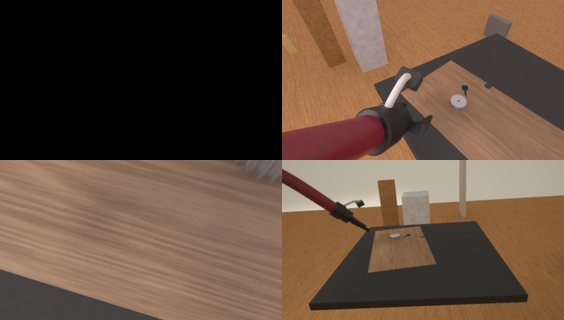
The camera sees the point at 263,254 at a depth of 19.4 cm.
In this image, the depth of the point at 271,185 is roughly 20.9 cm.
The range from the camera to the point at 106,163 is 20.6 cm.
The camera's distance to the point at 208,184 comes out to 20.6 cm.
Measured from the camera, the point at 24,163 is 20.2 cm away.
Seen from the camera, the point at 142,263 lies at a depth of 18.7 cm.
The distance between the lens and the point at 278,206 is 20.5 cm.
